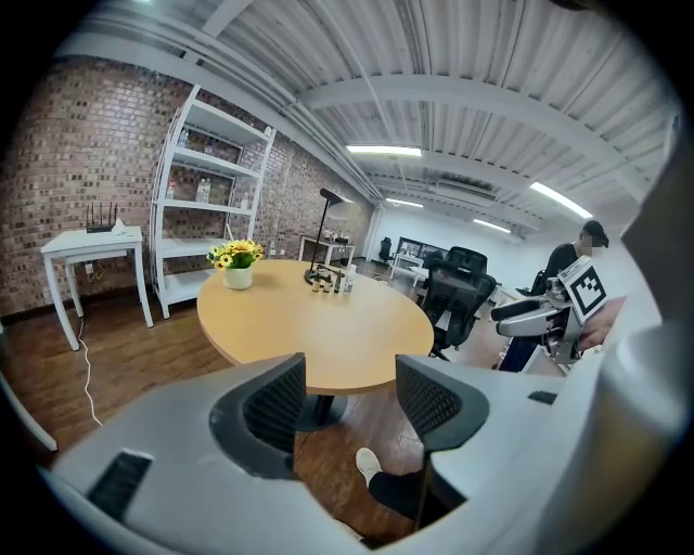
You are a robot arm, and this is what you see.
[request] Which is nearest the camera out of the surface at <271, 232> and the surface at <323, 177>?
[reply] The surface at <271, 232>
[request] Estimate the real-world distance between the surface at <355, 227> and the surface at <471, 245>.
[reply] 3.94 m
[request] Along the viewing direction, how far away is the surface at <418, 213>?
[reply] 5.15 m
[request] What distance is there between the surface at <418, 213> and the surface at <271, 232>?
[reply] 4.63 m
